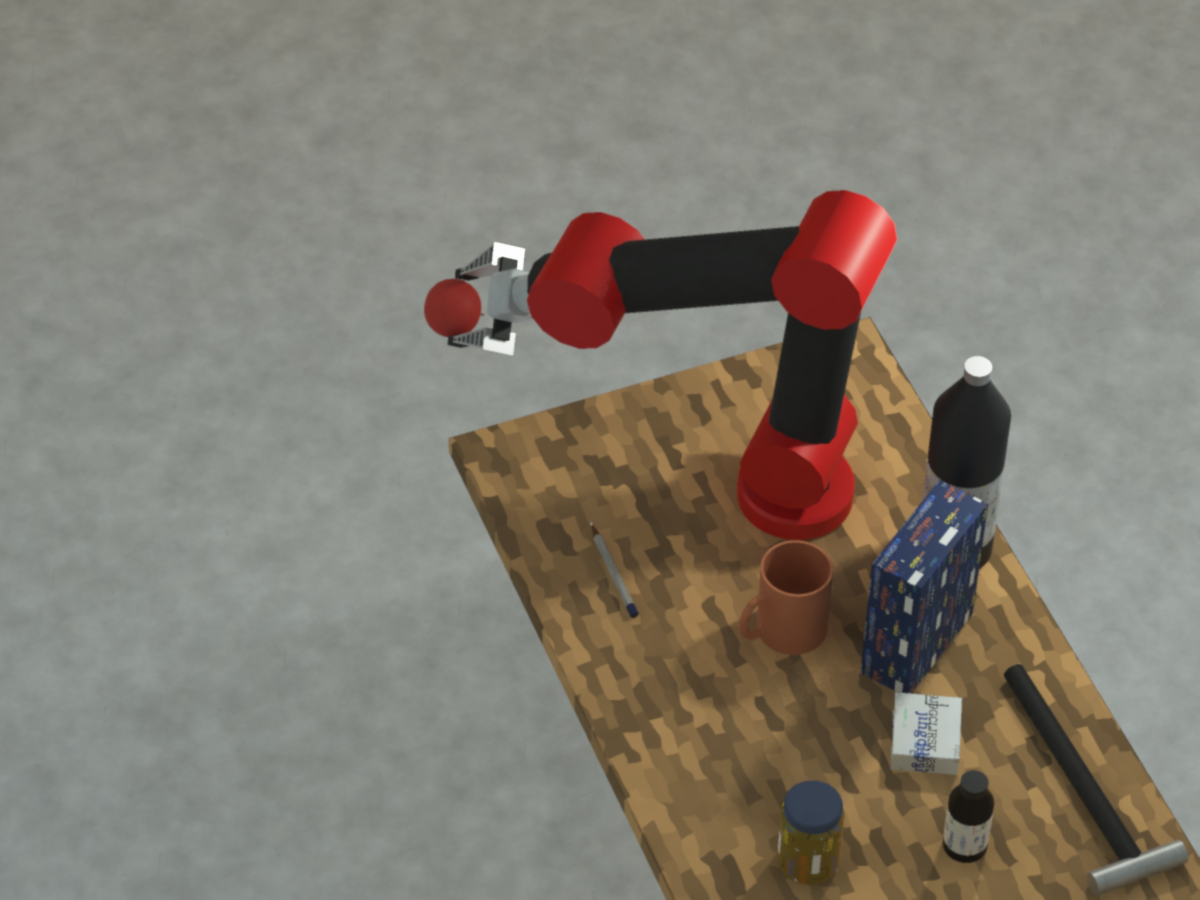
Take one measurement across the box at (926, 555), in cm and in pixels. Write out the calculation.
Physical span ≈ 24.2 cm
Edges: (907, 692), (937, 482)
Span in pixels = √((937 - 907)² + (692 - 482)²) = 212 px
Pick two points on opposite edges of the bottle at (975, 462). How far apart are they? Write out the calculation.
Physical span ≈ 8.5 cm
Edges: (928, 455), (1003, 466)
Span in pixels = √((1003 - 928)² + (466 - 455)²) = 76 px
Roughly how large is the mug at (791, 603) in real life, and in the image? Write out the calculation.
Physical span ≈ 12.9 cm
Edges: (774, 650), (814, 545)
Span in pixels = √((814 - 774)² + (650 - 545)²) = 112 px
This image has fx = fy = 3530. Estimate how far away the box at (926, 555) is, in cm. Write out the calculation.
Distance from the camera = focal length · physical span / span in pixels = 3530 · 24.2 / 212 = 403.0 cm
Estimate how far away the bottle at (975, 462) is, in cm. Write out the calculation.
Distance from the camera = focal length · physical span / span in pixels = 3530 · 8.5 / 76 = 394.8 cm
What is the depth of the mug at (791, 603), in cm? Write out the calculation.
Distance from the camera = focal length · physical span / span in pixels = 3530 · 12.9 / 112 = 406.6 cm
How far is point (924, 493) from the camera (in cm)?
406.2
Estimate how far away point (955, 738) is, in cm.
392.1
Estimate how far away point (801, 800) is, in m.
3.766
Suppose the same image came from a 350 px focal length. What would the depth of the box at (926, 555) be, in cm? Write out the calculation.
Distance from the camera = focal length · physical span / span in pixels = 350 · 24.2 / 212 = 40.0 cm
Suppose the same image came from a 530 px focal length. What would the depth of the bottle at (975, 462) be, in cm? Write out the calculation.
Distance from the camera = focal length · physical span / span in pixels = 530 · 8.5 / 76 = 59.3 cm
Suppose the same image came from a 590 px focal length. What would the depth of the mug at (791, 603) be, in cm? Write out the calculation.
Distance from the camera = focal length · physical span / span in pixels = 590 · 12.9 / 112 = 68.0 cm
